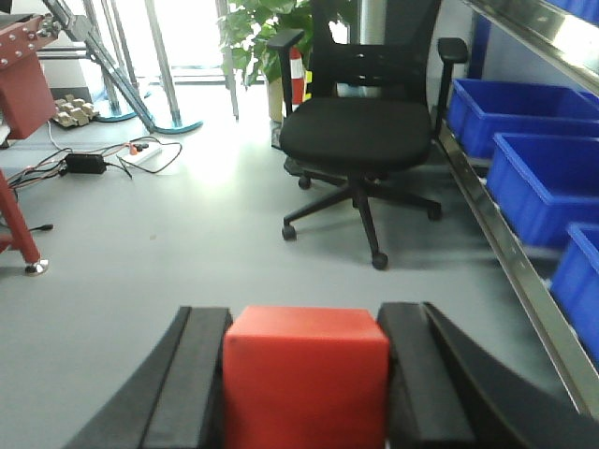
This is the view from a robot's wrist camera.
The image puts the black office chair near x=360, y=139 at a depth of 1.45 m.
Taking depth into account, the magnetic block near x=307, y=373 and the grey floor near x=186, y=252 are 1.66 m apart.
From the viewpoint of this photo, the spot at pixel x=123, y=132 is 2.55 m away.
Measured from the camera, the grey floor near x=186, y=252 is 1.69 m away.
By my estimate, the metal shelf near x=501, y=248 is 1.22 m from the camera.
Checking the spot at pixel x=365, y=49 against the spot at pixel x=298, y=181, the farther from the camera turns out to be the spot at pixel x=298, y=181.
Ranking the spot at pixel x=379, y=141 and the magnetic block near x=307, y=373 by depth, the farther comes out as the spot at pixel x=379, y=141.
